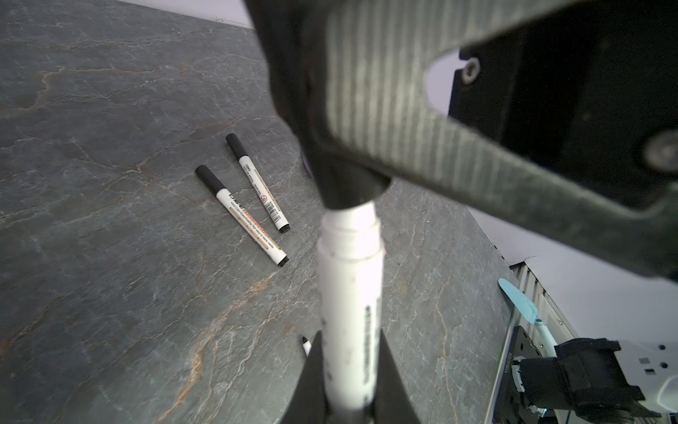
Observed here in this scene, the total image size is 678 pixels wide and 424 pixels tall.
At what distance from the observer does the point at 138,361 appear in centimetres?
17.9

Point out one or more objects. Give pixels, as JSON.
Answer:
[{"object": "pen", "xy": [349, 293]}]

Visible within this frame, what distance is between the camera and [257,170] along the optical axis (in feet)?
0.980

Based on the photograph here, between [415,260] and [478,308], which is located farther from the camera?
[478,308]

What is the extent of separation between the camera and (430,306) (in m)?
0.367

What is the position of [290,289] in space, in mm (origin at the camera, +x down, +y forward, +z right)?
(84, 265, -60)

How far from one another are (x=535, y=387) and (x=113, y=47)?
711 millimetres

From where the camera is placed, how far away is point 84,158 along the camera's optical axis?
8.64 inches

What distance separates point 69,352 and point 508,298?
2.080 ft

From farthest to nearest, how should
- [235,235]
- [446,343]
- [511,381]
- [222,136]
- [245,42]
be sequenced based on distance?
[245,42] > [511,381] > [446,343] > [222,136] > [235,235]

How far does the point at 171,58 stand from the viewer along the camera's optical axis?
32.3cm

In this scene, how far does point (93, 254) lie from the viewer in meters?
0.193

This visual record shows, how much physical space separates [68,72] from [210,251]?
22.7cm

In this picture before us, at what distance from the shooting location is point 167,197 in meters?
0.241

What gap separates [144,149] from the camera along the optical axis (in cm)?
25.0

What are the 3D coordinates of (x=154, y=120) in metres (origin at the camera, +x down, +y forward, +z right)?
(-0.093, 0.271, -0.215)

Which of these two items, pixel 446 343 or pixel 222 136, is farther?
pixel 446 343

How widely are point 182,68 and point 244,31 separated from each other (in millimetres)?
173
